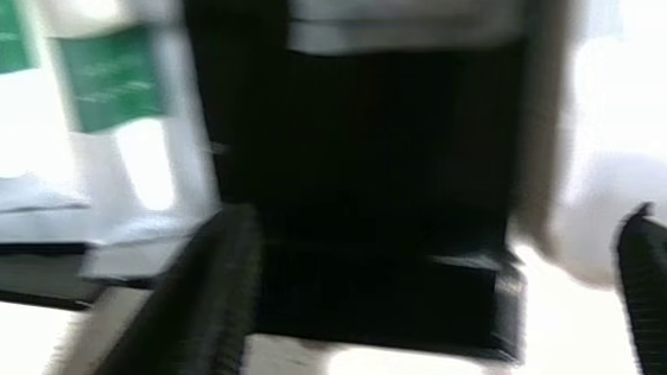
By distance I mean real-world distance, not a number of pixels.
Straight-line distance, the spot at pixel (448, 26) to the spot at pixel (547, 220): 8 centimeters.
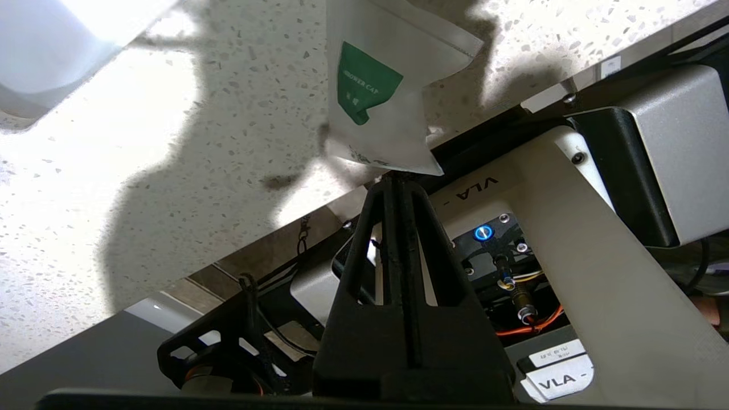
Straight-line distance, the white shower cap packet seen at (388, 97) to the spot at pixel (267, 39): 7 centimeters.
